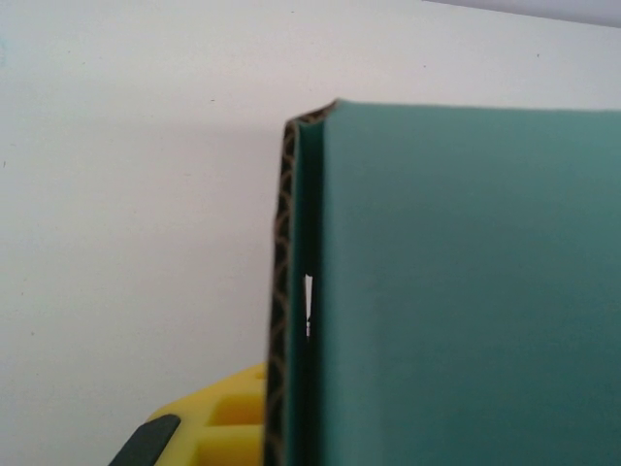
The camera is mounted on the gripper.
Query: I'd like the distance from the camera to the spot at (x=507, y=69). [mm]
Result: 359
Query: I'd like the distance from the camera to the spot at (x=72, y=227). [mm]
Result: 215
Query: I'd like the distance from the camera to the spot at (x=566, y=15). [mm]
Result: 418
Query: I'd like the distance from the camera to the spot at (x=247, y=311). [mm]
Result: 210
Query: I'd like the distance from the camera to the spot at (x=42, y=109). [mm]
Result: 250
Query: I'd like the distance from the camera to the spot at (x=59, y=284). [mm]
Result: 200
